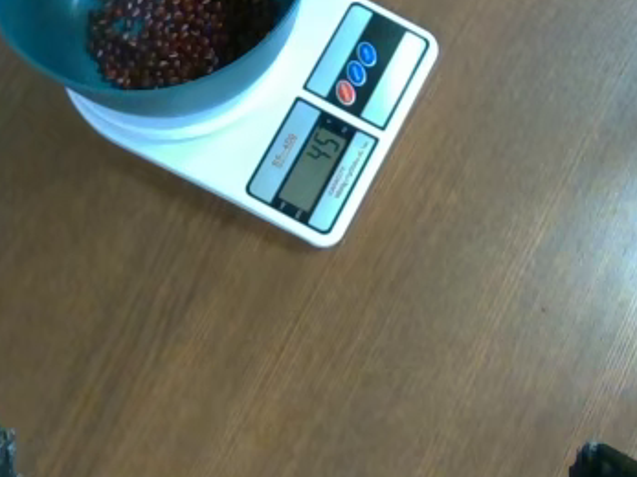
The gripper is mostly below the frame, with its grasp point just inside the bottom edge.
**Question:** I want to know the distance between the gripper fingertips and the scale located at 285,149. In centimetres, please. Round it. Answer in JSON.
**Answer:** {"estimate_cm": 28}

